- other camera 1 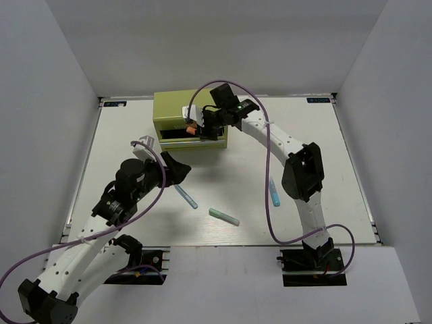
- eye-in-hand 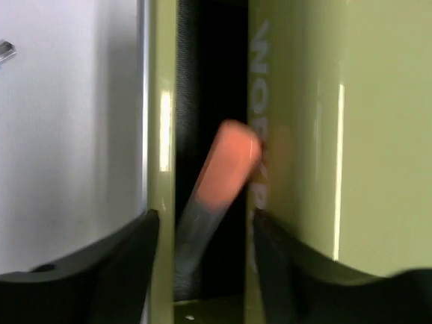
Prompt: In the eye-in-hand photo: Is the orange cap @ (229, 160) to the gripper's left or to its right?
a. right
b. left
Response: a

